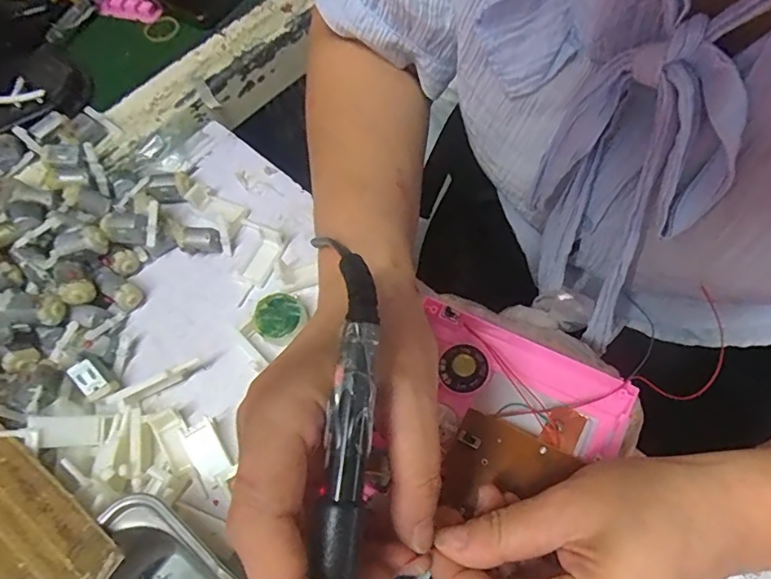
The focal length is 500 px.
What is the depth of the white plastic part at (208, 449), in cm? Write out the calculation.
Edges: (192, 426), (223, 485)
Real span ≈ 4.1 cm
Span in pixels = sqrt((223 - 192)^2 + (485 - 426)^2) = 67 px
Distance = focal length * real span / span in pixels = 500 * 4.1 / 67 = 30.6 cm
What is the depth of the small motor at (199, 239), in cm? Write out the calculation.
Edges: (175, 241), (221, 240)
Real span ≈ 3.2 cm
Span in pixels = sqrt((221 - 175)^2 + (241 - 240)^2) = 46 px
Distance = focal length * real span / span in pixels = 500 * 3.2 / 46 = 34.8 cm
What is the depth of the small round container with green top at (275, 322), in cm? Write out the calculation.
Edges: (297, 296), (263, 339)
Real span ≈ 3.6 cm
Span in pixels = sqrt((297 - 263)^2 + (339 - 296)^2) = 55 px
Distance = focal length * real span / span in pixels = 500 * 3.6 / 55 = 32.7 cm
